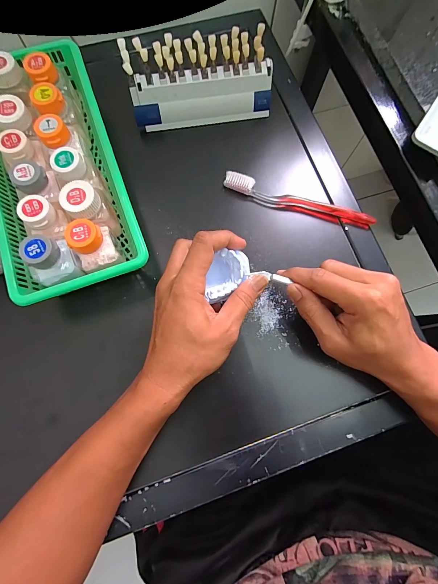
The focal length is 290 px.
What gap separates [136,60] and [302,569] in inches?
23.29

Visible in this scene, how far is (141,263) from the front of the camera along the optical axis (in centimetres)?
29.0

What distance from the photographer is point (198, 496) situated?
11.39 inches

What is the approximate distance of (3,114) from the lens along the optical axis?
302mm

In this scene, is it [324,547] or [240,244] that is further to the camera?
[324,547]

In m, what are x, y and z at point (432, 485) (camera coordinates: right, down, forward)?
(0.299, 0.271, 0.409)

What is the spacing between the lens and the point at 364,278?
0.266m

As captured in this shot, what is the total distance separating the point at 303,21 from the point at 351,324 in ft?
1.440

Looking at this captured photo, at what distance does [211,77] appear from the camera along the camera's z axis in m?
0.355

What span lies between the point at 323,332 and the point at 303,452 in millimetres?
129

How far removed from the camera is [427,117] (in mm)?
322

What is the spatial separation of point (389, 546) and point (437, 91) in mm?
521

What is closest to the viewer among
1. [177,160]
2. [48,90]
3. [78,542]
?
[78,542]

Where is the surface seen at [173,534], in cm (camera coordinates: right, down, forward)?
(-6.1, 32.1, 38.4)

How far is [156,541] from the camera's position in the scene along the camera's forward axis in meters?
0.394

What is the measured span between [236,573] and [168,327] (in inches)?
13.52

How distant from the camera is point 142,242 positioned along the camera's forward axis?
291 mm

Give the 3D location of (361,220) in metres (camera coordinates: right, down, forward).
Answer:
(0.177, -0.089, 0.362)

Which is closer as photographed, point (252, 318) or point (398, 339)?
point (398, 339)

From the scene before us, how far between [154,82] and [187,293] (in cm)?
27.7

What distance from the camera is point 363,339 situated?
257mm

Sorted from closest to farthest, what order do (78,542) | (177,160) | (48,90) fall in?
1. (78,542)
2. (48,90)
3. (177,160)

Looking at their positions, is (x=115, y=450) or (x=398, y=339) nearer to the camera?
(x=115, y=450)
